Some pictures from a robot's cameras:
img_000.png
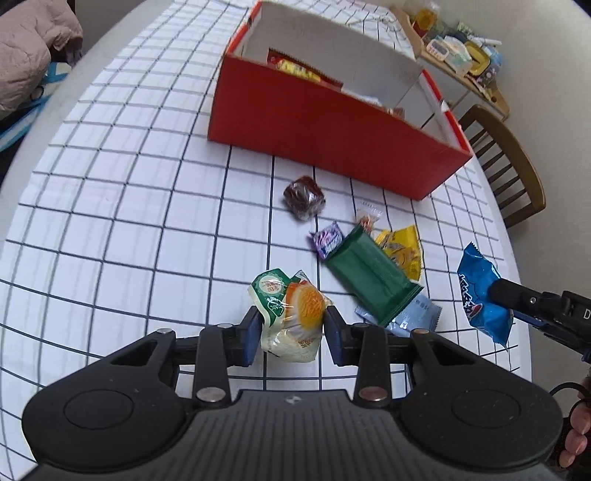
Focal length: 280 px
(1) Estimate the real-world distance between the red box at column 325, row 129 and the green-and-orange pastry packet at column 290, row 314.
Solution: 19 centimetres.
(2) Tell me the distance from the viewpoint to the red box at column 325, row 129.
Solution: 25 centimetres.
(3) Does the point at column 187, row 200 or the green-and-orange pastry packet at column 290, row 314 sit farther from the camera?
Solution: The point at column 187, row 200.
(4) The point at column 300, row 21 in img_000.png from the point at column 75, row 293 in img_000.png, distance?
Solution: 43 centimetres.
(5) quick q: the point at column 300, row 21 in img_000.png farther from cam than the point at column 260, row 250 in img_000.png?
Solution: Yes.
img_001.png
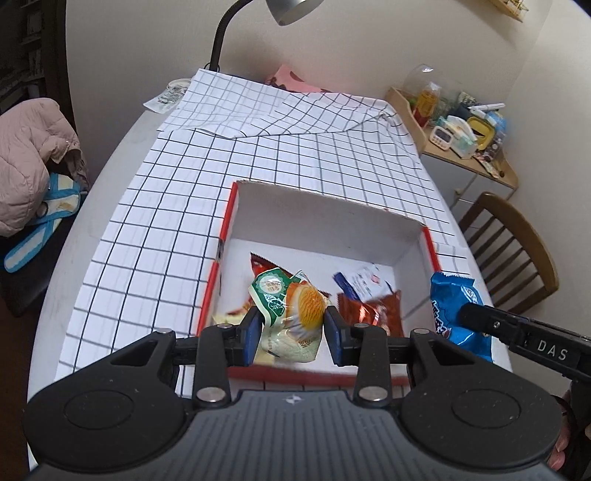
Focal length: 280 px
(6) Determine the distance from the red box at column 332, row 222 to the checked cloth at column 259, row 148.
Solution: 29 centimetres.
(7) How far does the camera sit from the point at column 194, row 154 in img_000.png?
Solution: 26 centimetres.
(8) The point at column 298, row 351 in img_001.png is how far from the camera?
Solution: 14 centimetres.
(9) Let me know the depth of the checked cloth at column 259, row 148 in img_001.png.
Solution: 57 centimetres.
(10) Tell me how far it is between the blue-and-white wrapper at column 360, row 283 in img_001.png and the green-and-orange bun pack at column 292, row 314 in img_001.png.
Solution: 30 centimetres.
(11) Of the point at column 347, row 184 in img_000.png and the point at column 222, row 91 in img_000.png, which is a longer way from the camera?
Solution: The point at column 347, row 184 in img_000.png.
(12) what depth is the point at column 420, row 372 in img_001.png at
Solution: 7 centimetres.
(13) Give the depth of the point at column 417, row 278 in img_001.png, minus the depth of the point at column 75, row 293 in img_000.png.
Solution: 20 centimetres.
